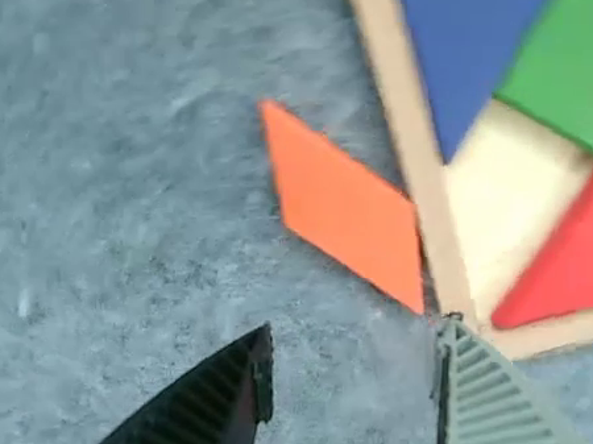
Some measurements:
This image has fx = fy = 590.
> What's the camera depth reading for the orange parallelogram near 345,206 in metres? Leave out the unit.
0.162
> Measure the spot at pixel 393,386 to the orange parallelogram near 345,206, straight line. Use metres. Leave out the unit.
0.066
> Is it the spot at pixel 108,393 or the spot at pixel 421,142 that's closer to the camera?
spot at pixel 421,142
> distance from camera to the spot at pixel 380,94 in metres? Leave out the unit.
0.160
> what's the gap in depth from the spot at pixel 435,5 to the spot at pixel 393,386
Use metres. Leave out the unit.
0.045
